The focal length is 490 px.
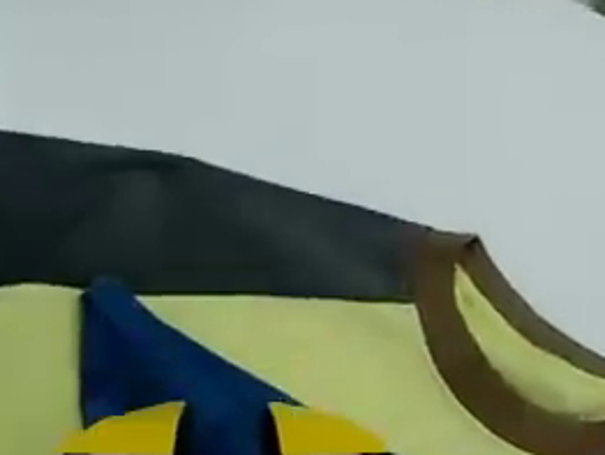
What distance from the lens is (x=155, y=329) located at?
165 mm

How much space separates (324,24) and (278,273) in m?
0.303

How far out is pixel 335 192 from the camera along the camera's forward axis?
24.3cm

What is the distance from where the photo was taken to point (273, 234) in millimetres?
214

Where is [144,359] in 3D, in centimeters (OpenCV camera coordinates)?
(-5.2, 4.5, 15.3)

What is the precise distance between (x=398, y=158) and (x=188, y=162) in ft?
0.383

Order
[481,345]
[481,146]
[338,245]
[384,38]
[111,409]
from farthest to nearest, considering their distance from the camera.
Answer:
[384,38], [481,146], [338,245], [481,345], [111,409]

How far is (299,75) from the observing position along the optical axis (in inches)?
13.29

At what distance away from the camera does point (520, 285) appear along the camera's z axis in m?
0.209

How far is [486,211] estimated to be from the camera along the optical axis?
0.244 meters

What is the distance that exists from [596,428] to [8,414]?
21.0 cm

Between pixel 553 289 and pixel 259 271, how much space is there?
13.7 cm

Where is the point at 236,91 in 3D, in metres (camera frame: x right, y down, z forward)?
(-0.042, -0.090, 0.311)

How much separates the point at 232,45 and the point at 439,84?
167mm

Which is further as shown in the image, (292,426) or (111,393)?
(111,393)

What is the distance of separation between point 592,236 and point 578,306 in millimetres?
57

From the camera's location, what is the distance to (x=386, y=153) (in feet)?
0.898

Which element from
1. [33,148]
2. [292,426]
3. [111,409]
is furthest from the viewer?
[33,148]

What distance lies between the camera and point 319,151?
26.9cm

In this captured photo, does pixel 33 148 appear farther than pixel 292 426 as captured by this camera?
Yes

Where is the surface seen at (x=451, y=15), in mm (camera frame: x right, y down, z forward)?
(172, -230, 490)

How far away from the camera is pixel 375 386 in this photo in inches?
6.42

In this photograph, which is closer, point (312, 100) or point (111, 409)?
point (111, 409)
